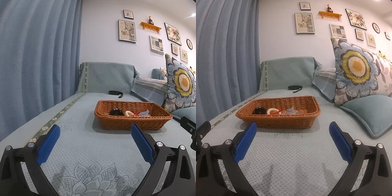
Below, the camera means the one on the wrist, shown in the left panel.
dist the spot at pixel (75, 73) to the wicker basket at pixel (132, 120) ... 121 cm
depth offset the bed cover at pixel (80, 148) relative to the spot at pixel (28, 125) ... -9 cm
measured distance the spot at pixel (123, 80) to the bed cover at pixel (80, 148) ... 117 cm
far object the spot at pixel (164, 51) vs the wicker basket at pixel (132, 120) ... the spot at pixel (164, 51)
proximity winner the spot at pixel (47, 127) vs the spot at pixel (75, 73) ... the spot at pixel (47, 127)
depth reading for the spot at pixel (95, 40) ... 132 cm
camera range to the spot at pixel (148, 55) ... 132 cm
